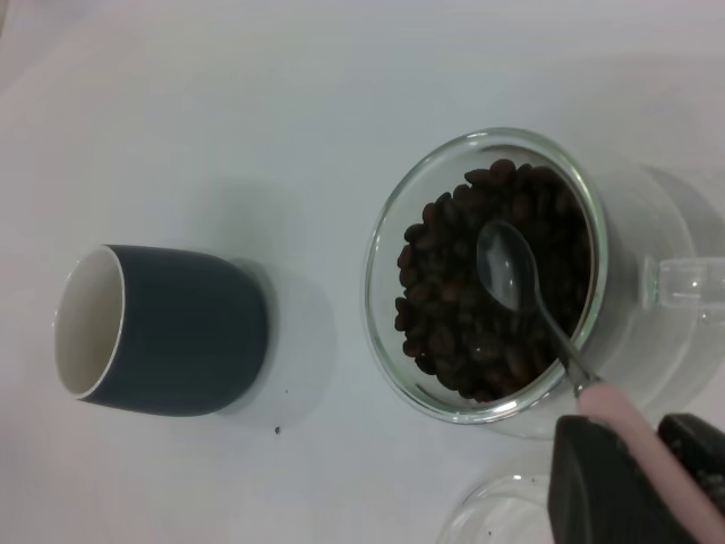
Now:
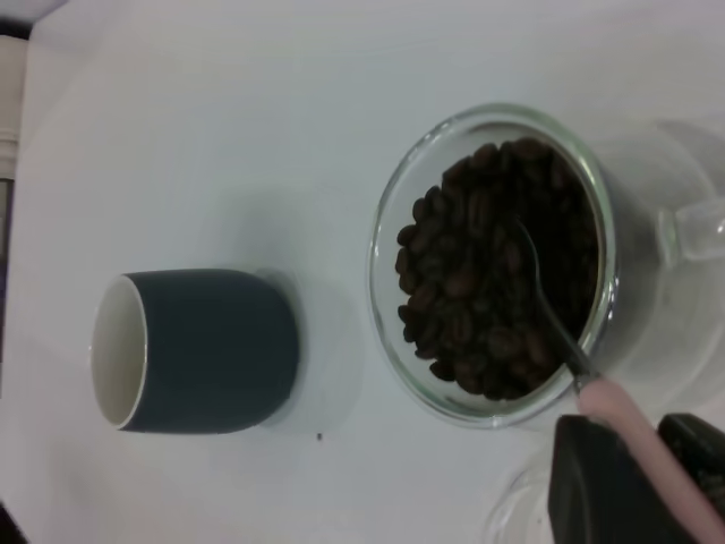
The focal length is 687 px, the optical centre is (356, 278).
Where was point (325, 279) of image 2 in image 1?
[304, 277]
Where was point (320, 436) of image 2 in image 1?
[277, 430]
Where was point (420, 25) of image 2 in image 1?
[432, 47]
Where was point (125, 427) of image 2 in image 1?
[86, 398]
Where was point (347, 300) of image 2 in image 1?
[324, 300]
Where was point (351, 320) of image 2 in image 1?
[326, 319]
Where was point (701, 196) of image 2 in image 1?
[682, 243]
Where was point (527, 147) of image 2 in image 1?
[540, 173]
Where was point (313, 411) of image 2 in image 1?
[274, 405]
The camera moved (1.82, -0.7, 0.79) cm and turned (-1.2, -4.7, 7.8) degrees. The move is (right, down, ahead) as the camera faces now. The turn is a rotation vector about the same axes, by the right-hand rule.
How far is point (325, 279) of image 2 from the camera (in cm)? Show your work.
Match in image 1: (304, 277)
Lens distortion: small
Without the rotation = (304, 277) rotated by (1.2, 4.7, -7.8) degrees = (360, 266)
Parallax in x = 360 − 325 = 35 px
Pixels from centre = 360 − 356 = 4 px
Depth = (focal length × move right − pixels from centre × move ahead) / parallax = (687 × 1.82 − 4 × 0.79) / 35 = (1250.34 − 3.16) / 35 = 1247.18 / 35 = 35.6 cm
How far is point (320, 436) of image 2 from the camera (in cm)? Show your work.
Match in image 1: (277, 430)
Lens distortion: small
Without the rotation = (277, 430) rotated by (1.2, 4.7, -7.8) degrees = (354, 420)
Parallax in x = 354 − 320 = 34 px
Pixels from centre = 354 − 356 = -2 px
Depth = (focal length × move right − pixels from centre × move ahead) / parallax = (687 × 1.82 − (-2) × 0.79) / 34 = (1250.34 − (-1.58)) / 34 = 1251.92 / 34 = 36.8 cm
